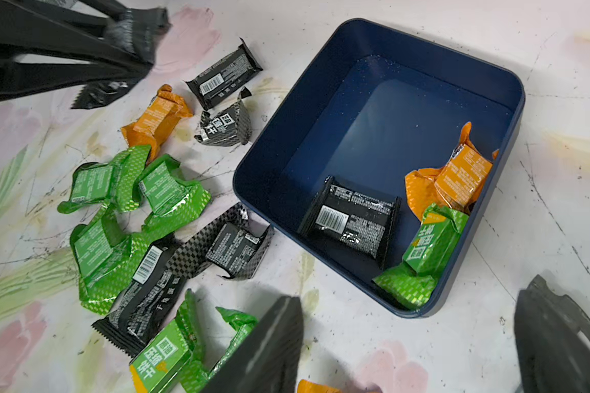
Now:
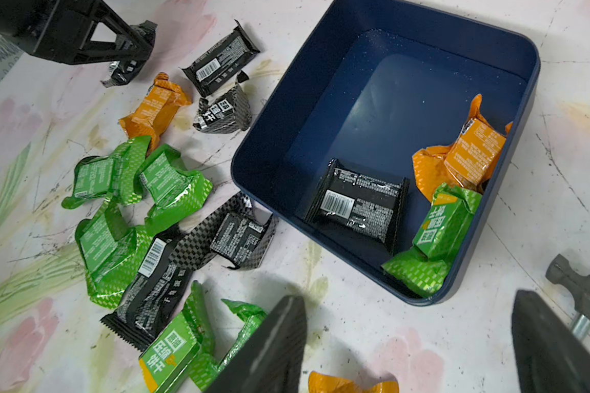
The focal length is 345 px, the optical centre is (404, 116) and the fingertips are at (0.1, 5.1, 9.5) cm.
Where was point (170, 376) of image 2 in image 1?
[160, 383]
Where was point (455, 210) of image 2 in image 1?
[443, 229]
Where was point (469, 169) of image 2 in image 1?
[458, 192]
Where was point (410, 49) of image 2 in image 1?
[406, 76]
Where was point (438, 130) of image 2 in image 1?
[429, 154]
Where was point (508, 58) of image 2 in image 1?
[497, 90]
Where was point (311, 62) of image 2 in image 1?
[313, 83]
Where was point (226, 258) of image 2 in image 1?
[221, 267]
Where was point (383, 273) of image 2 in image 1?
[374, 286]
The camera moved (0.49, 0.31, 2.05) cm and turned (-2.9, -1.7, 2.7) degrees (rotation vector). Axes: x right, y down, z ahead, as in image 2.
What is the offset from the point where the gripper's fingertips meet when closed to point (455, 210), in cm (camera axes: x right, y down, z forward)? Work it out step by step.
In image 1: (443, 229)
Lens distortion: small
Without the rotation = (443, 229) rotated by (2.9, 1.7, -2.7) degrees = (458, 208)
Parallax in x = 458 − 455 = 3 px, too small to triangulate
Depth ≈ 22.7 cm
Right of the camera ≈ 3.3 cm
Down from the camera ≈ 5.8 cm
From the fingertips = (right, down, depth) − fingertips = (3.3, 5.8, 22.7) − (0.1, 5.1, 9.5) = (3.2, 0.7, 13.2) cm
Between the fingers? no
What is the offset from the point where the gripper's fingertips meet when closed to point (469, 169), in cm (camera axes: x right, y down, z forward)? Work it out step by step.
In image 1: (458, 192)
Lens distortion: small
Without the rotation = (458, 192) rotated by (2.9, 1.7, -2.7) degrees = (471, 171)
Parallax in x = 471 − 469 = 2 px, too small to triangulate
Depth ≈ 25.6 cm
Right of the camera ≈ 4.8 cm
Down from the camera ≈ 3.7 cm
From the fingertips = (right, down, depth) − fingertips = (4.8, 3.7, 25.6) − (0.1, 5.1, 9.5) = (4.7, -1.4, 16.1) cm
Between the fingers? no
